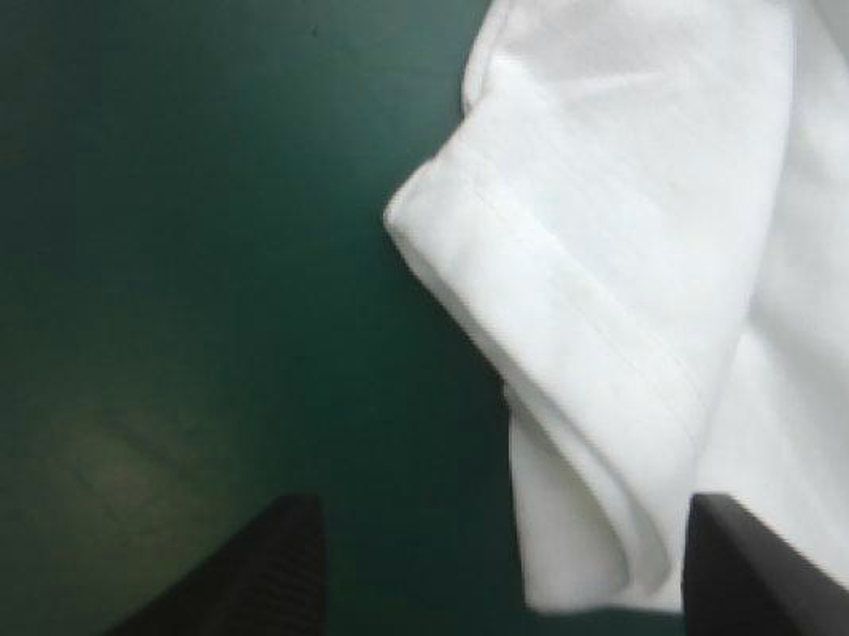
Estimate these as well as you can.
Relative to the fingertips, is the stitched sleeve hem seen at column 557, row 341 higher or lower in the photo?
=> In the photo, the stitched sleeve hem seen at column 557, row 341 appears higher than the fingertips.
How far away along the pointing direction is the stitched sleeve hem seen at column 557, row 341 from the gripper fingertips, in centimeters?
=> Estimated 4.4 cm.
